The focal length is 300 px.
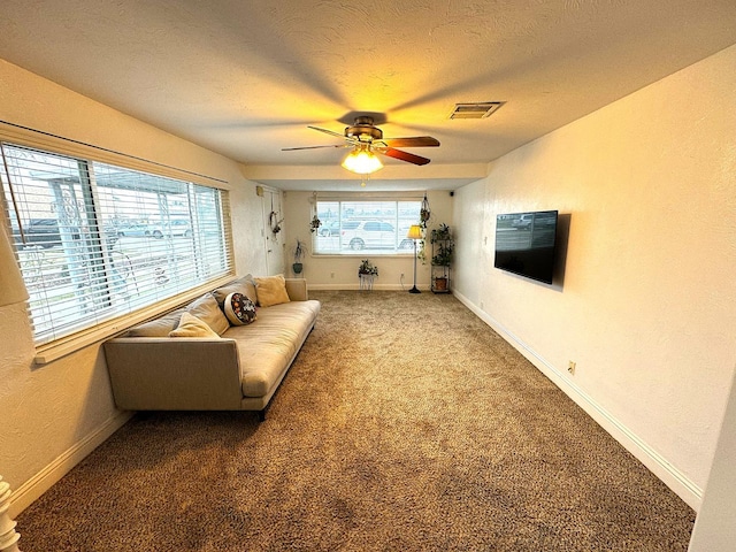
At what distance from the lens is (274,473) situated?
5.77 ft

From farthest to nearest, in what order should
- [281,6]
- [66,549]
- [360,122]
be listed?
[360,122] → [66,549] → [281,6]

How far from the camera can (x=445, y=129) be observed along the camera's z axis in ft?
8.61

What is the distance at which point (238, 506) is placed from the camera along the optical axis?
1.55m

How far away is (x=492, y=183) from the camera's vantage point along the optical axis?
4.09m

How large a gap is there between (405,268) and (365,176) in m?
2.59

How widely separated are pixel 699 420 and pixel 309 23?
8.56ft

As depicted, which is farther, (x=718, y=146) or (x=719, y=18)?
(x=718, y=146)

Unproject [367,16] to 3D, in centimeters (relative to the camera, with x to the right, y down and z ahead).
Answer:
(0, -102, 119)

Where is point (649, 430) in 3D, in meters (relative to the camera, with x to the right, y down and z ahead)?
(1.68, 0.92, 1.80)

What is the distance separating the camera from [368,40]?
1342mm

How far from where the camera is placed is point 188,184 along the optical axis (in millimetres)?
3189

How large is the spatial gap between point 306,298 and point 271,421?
2.14 meters

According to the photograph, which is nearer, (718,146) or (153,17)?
(153,17)

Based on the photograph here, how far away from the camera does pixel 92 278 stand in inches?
81.1

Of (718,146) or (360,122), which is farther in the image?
(360,122)

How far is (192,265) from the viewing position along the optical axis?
326 centimetres

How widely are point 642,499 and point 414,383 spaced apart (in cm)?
155

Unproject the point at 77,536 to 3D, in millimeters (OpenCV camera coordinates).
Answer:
(-1357, 1217, 1410)

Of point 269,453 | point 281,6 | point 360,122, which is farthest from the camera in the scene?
point 360,122

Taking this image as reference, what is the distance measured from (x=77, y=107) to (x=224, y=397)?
81.8 inches

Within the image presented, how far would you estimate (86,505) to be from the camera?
5.14 feet

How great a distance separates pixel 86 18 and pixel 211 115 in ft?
3.63
